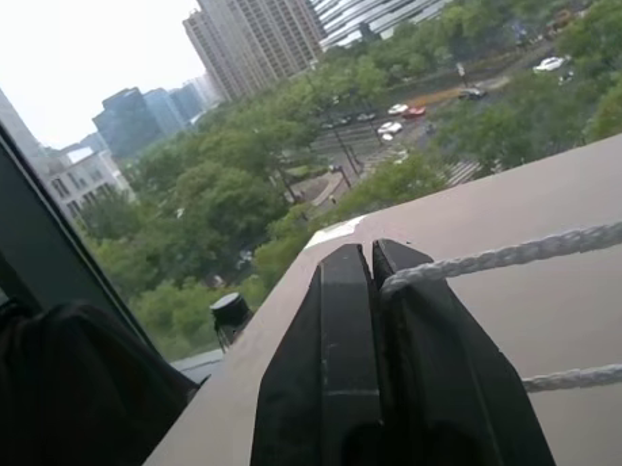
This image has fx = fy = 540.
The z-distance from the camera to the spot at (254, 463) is 0.061 meters.
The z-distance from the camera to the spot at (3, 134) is 1.259 meters.
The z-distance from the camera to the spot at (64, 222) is 1.296 meters.
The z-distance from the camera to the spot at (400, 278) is 0.077 meters.
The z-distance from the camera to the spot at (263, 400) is 0.067 meters.
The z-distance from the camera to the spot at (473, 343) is 0.069 meters.
